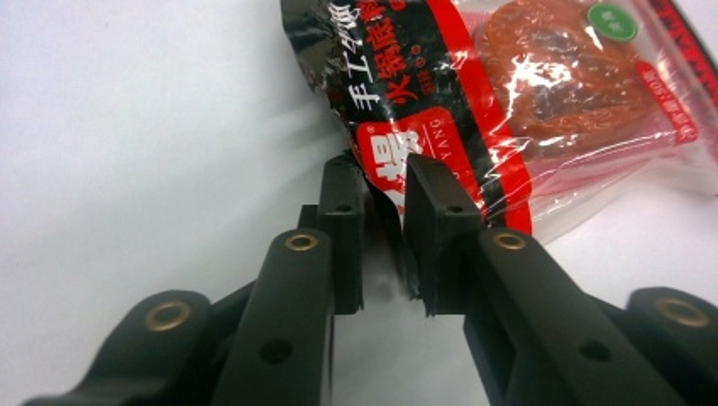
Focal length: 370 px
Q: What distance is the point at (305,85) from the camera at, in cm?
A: around 12.7 centimetres
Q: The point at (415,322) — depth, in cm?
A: around 10.5 centimetres
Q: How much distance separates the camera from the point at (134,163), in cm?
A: around 10.8 centimetres
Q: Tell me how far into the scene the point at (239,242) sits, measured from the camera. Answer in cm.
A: around 10.5 centimetres
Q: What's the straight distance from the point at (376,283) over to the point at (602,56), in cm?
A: around 10.4 centimetres
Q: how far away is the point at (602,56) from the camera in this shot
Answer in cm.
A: around 11.9 centimetres
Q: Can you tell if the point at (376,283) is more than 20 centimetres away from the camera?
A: no
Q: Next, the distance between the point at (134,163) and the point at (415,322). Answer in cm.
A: around 9.4 centimetres
